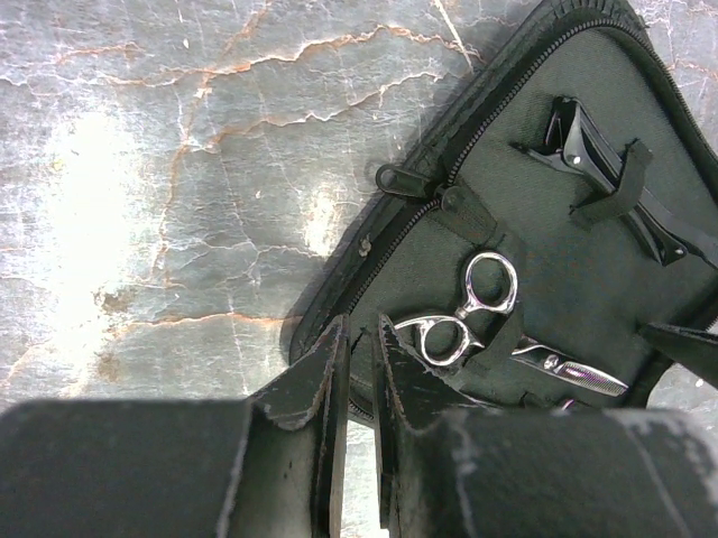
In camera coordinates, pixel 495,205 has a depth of 19 centimetres.
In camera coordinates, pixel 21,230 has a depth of 13 centimetres.
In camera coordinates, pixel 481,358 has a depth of 20 centimetres.
